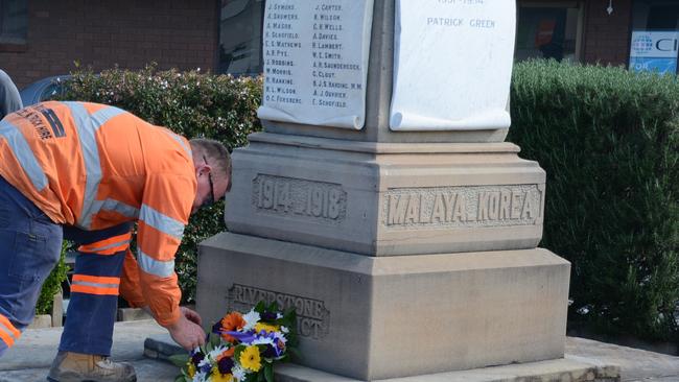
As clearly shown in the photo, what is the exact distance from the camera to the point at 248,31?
58.1 feet

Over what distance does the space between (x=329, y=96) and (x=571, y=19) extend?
1344 cm

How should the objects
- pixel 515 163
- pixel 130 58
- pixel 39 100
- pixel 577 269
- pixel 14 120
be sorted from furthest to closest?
pixel 130 58, pixel 39 100, pixel 577 269, pixel 515 163, pixel 14 120

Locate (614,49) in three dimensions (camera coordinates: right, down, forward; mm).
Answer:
(4082, -2099, 17906)

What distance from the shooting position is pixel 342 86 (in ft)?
17.3

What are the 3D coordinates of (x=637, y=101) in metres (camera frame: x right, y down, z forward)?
(1.80, -0.54, 7.30)

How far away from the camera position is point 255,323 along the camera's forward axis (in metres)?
5.13

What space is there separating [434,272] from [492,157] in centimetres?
75

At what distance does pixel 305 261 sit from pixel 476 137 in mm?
1038

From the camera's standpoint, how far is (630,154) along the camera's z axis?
731 cm

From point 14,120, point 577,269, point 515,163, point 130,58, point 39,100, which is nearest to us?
point 14,120

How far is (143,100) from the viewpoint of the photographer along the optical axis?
7.49 metres

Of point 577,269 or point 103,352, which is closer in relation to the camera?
point 103,352

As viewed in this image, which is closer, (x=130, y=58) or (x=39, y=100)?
(x=39, y=100)

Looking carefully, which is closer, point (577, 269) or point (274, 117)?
point (274, 117)

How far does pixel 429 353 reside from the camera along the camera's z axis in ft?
17.0

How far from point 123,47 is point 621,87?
425 inches

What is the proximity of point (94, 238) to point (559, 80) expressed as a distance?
3694 mm

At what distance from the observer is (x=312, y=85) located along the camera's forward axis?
543cm

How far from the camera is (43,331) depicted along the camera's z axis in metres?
6.41

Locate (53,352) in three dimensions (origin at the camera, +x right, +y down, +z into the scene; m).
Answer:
(-1.37, 0.77, 5.79)

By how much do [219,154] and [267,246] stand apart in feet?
2.35

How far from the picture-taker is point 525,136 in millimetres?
7789
